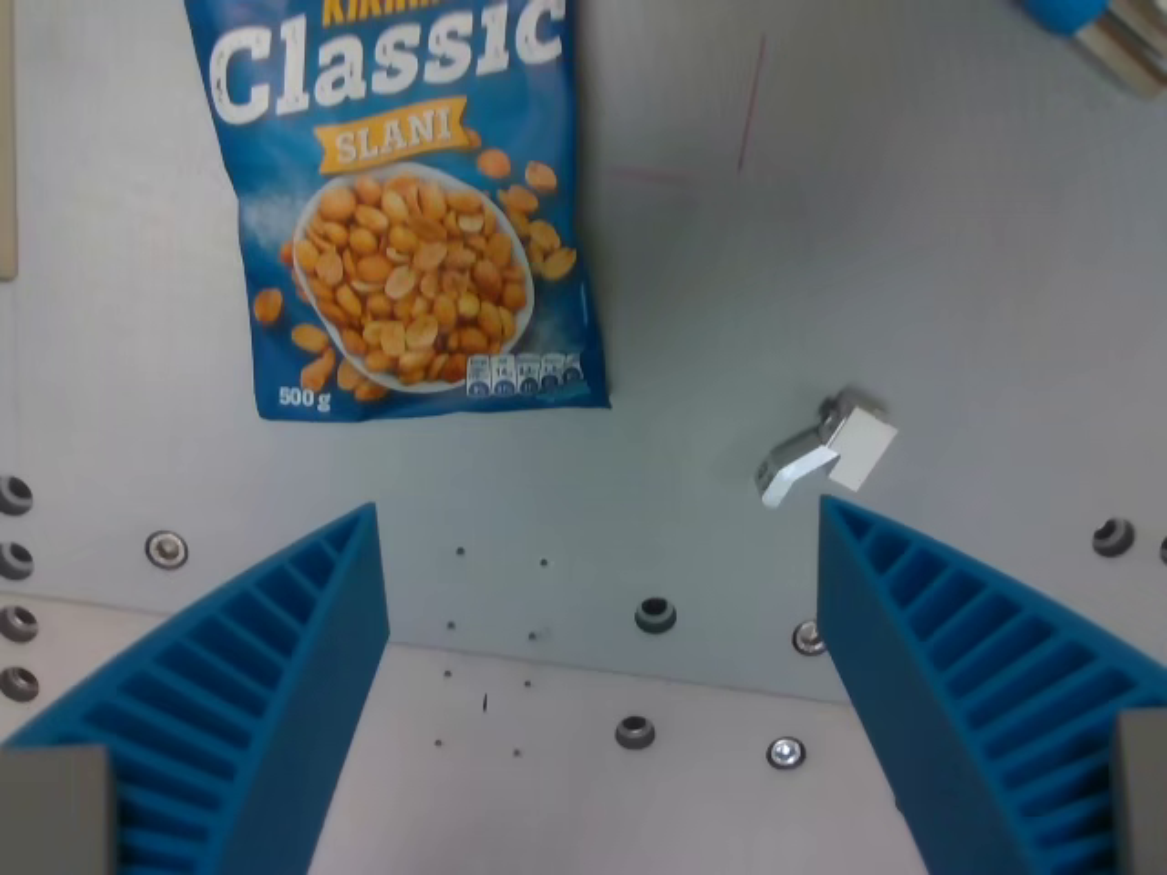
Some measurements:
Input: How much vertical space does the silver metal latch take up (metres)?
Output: 0.021
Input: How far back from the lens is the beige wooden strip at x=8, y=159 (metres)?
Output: 0.413
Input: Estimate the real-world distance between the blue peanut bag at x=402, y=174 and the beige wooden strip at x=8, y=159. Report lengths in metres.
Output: 0.155
